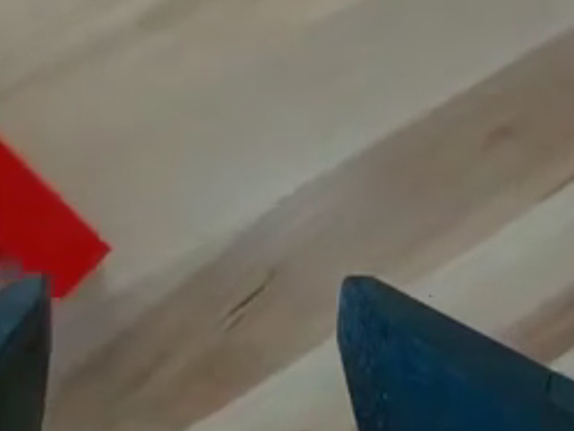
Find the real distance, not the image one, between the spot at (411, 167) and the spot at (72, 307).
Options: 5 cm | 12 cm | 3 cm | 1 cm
12 cm
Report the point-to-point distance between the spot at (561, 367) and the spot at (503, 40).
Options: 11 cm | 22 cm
11 cm
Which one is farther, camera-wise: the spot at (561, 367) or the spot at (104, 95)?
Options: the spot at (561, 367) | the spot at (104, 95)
the spot at (561, 367)
